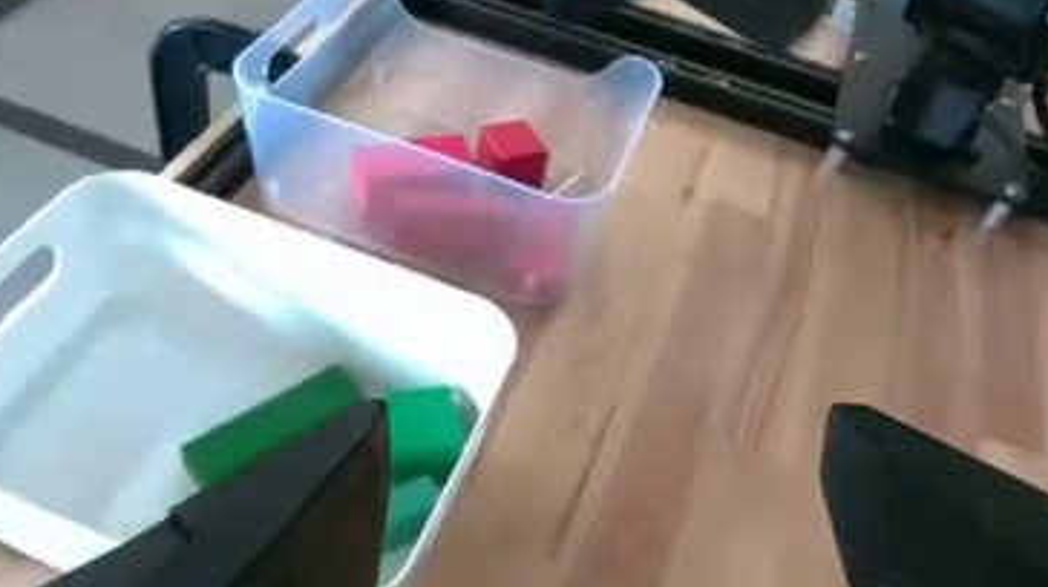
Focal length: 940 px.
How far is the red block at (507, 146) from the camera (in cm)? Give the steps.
Actual size ≈ 4.0 cm
Endpoints: (479, 135), (546, 161)
Apparent size = sqrt((546 - 479)^2 + (161 - 135)^2) = 72 px
Depth = focal length * actual size / apparent size = 940 * 4.0 / 72 = 52.2 cm
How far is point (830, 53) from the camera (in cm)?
67.7
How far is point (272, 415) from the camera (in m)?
0.39
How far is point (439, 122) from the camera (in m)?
0.56
